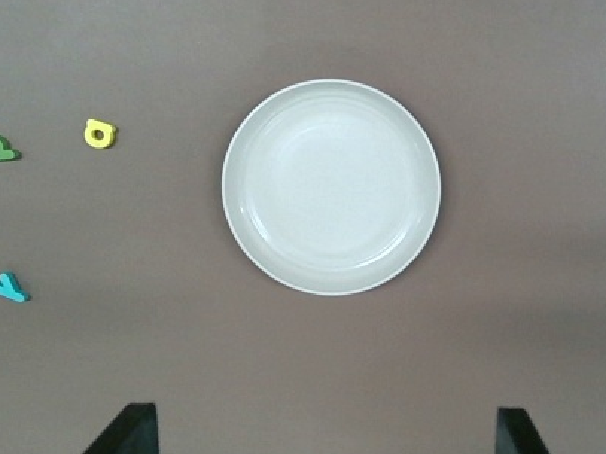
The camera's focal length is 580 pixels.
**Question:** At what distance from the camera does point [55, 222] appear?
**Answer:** 58.7cm

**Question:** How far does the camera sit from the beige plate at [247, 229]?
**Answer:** 55.1cm

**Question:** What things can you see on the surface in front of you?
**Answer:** A plate and some colourful letter-shaped pieces

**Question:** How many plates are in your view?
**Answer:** One

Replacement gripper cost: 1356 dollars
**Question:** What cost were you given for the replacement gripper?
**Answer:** 1356 dollars

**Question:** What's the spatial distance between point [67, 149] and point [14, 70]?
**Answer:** 8.5cm

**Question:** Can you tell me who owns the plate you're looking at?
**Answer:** I can't tell from the photo who owns the plate.

